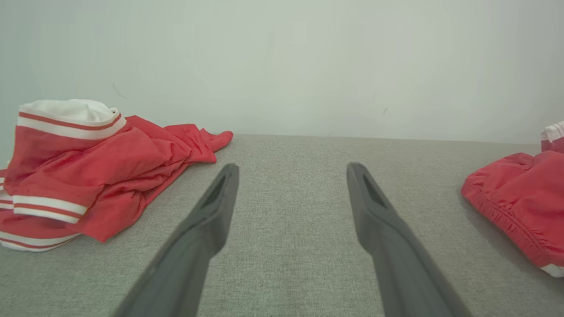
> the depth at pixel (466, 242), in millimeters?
Approximately 247 millimeters.
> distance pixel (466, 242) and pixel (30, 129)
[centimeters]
Approximately 38.9 centimeters.
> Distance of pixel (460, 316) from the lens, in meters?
Approximately 0.054 meters.
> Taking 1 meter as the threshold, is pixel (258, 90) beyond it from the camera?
No.
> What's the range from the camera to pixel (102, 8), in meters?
Approximately 0.508 meters.
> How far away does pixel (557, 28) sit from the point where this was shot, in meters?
Approximately 0.542 meters.
